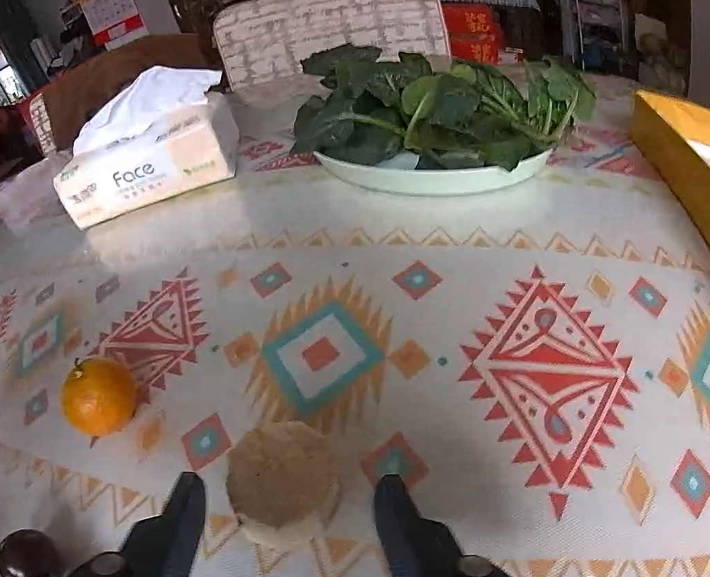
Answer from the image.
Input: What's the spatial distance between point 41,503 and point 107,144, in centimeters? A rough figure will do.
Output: 27
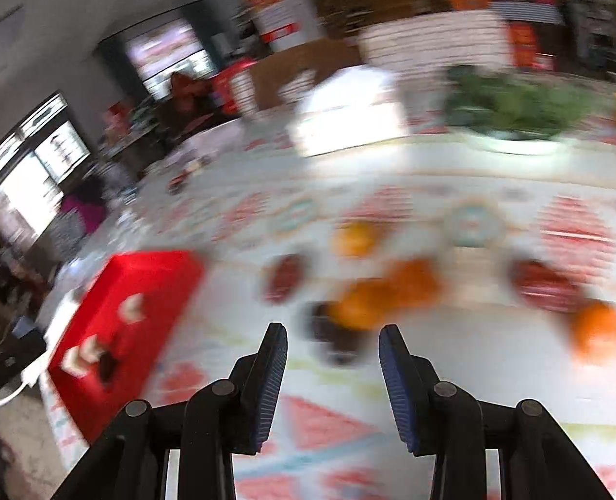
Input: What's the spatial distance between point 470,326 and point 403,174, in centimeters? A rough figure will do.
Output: 19
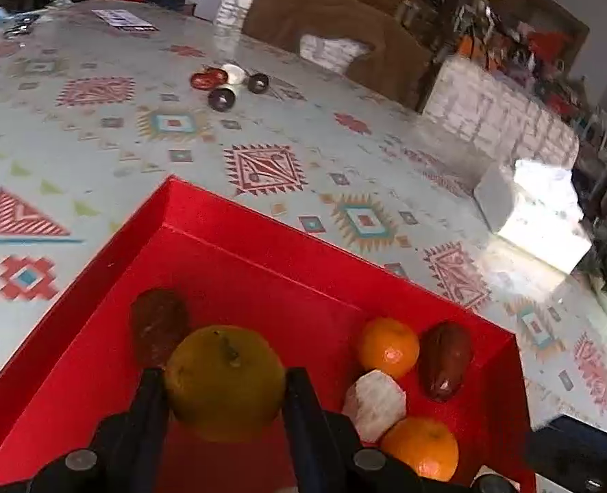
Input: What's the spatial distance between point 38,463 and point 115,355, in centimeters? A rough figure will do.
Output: 6
